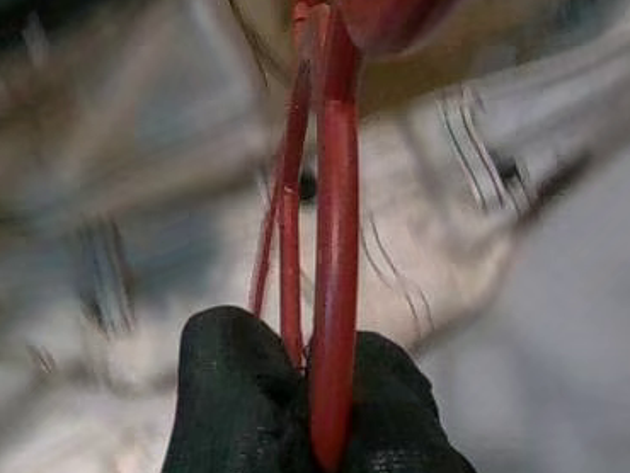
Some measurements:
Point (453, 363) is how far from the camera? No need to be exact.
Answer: 265 mm
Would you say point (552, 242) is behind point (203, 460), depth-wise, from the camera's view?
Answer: yes
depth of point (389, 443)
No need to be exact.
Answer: 65 mm
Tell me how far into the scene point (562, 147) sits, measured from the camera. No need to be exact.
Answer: 297 mm
